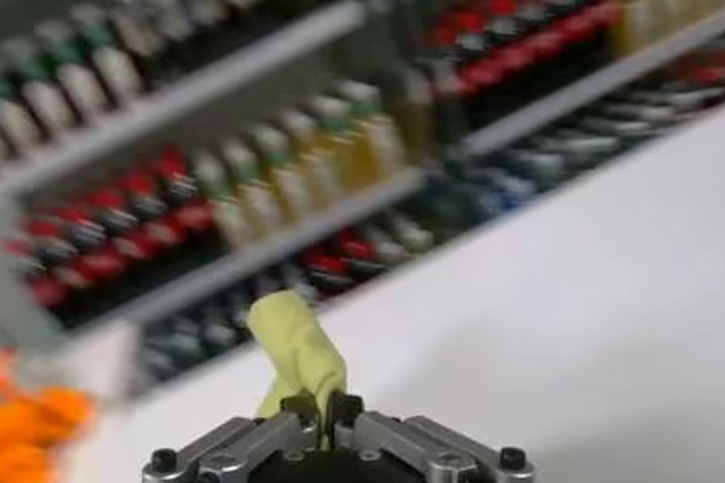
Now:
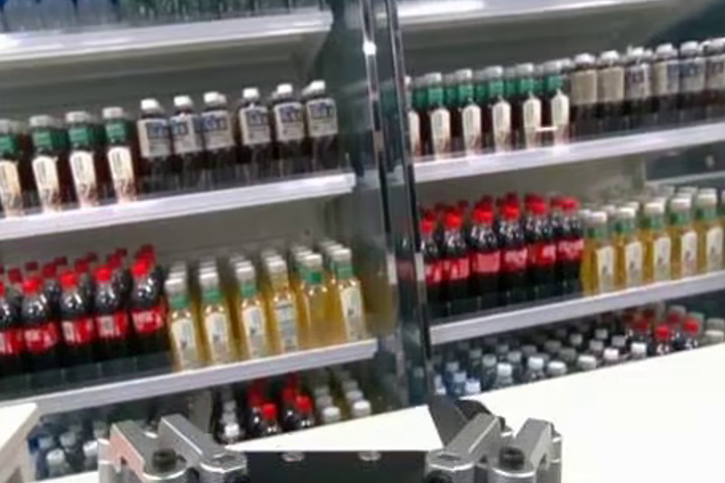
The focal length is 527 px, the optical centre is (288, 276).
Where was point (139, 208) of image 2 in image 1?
[154, 109]
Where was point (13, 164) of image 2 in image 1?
[15, 104]
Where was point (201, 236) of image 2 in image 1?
[220, 117]
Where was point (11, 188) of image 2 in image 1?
[23, 128]
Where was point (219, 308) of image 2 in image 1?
[257, 183]
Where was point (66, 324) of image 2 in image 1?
[119, 240]
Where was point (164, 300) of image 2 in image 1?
[202, 191]
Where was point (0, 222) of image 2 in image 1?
[29, 167]
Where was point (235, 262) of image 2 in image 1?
[259, 133]
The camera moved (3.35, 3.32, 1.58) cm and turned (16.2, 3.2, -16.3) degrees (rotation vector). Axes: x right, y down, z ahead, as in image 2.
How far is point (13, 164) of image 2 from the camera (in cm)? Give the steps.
Match in image 1: (15, 104)
Lens distortion: small
Without the rotation = (15, 104) rotated by (-16.2, -3.2, 16.3) degrees = (34, 185)
Disparity in x = 34 − 13 = 21 px
Pixels from centre = 34 − 288 = -254 px
Depth = (focal length × move right − pixels from centre × move ahead) / disparity = (527 × 3.35 − (-254) × 1.58) / 21 = (1765.45 − (-401.32)) / 21 = 2166.77 / 21 = 103.2 cm
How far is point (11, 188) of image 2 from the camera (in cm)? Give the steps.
Match in image 1: (23, 128)
Lens distortion: small
Without the rotation = (23, 128) rotated by (-16.2, -3.2, 16.3) degrees = (32, 207)
Disparity in x = 32 − 11 = 21 px
Pixels from centre = 32 − 288 = -256 px
Depth = (focal length × move right − pixels from centre × move ahead) / disparity = (527 × 3.35 − (-256) × 1.58) / 21 = (1765.45 − (-404.48)) / 21 = 2169.93 / 21 = 103.3 cm
